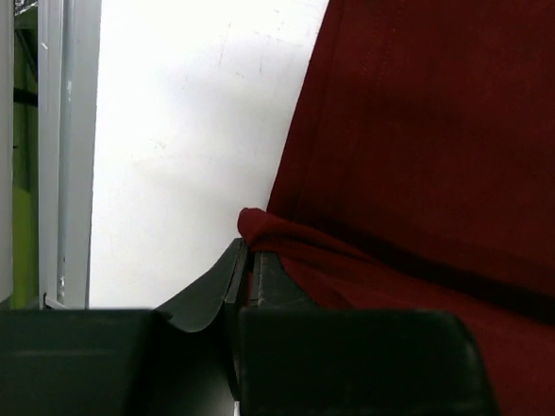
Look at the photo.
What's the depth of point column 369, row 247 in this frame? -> About 17.6 centimeters
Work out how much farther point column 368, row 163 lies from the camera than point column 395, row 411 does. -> About 13.5 centimeters
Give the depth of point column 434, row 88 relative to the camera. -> About 14.6 centimeters
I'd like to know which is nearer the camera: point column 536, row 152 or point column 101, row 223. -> Point column 536, row 152
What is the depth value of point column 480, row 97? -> About 14.2 centimeters
